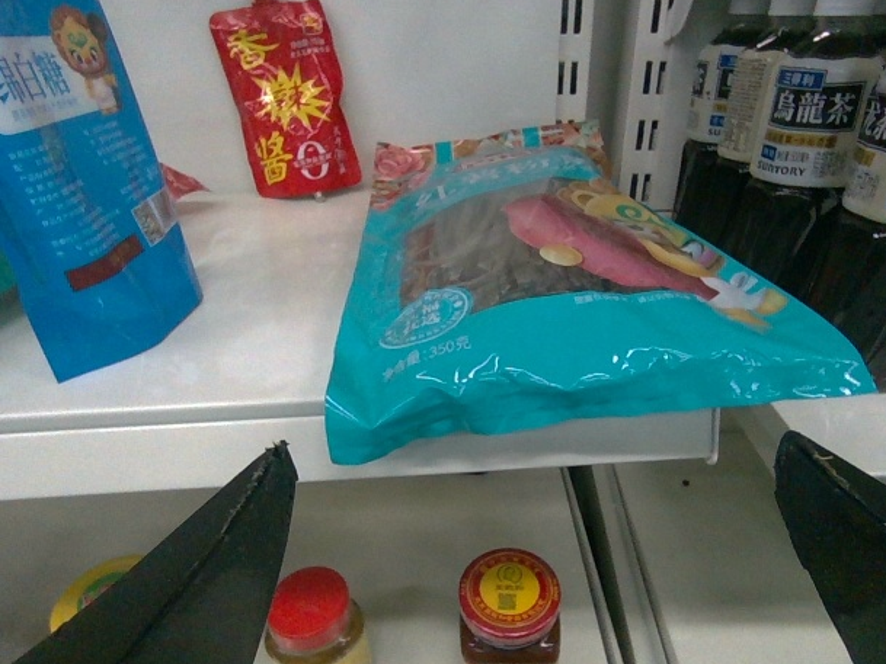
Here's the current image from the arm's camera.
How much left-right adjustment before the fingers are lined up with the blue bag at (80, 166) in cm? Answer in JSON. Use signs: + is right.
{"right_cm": -18.2}
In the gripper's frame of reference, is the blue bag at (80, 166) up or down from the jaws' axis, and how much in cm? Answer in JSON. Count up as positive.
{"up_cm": 0.5}
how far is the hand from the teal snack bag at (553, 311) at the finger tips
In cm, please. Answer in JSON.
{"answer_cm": 13.8}
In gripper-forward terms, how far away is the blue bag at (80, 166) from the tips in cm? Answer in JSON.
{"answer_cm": 18.6}
